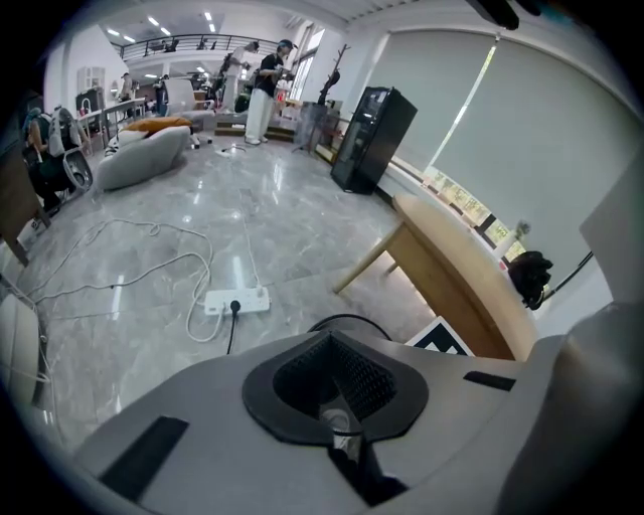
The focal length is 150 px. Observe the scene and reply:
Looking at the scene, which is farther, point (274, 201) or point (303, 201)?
point (303, 201)

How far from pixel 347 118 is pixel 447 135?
1559mm

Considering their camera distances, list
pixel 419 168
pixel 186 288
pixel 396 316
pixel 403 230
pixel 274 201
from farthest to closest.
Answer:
pixel 419 168 > pixel 274 201 > pixel 396 316 > pixel 186 288 > pixel 403 230

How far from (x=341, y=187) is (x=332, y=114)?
1621 mm

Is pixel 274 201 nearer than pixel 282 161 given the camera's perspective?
Yes

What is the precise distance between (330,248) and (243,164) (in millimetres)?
1238

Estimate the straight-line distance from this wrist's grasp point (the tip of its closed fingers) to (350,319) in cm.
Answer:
51.4

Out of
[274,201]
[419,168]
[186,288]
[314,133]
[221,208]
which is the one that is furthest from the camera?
[314,133]

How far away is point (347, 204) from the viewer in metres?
1.30

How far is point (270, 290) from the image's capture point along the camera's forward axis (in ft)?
1.84

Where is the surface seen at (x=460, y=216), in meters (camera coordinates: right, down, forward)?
(1.301, -0.372, 1.166)

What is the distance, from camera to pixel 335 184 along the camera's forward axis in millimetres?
1548

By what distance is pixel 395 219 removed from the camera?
1.47 metres

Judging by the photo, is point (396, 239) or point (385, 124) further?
point (385, 124)

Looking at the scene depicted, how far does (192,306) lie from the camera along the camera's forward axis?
399 mm

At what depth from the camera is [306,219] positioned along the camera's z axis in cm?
94.3

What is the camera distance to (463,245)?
0.34 metres

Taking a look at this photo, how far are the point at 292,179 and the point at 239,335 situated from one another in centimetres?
129.5

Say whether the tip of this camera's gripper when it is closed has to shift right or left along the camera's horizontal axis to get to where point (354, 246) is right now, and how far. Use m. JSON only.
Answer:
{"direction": "right", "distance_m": 0.169}

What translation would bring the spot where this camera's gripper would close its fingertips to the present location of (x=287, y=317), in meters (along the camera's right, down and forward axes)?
(-0.147, 0.171, 0.405)

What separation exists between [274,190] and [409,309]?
118.9 cm

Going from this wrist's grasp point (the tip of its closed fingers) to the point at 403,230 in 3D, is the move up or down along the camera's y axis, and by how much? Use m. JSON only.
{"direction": "up", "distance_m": 0.116}

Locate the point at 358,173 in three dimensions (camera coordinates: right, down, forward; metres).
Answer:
(0.319, -0.798, 1.363)

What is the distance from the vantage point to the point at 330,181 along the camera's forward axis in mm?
1571

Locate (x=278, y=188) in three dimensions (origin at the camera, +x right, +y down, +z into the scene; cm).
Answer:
(-37.1, -51.8, 109.7)

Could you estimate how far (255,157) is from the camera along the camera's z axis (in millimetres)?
1425

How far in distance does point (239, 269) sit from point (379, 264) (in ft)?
2.48
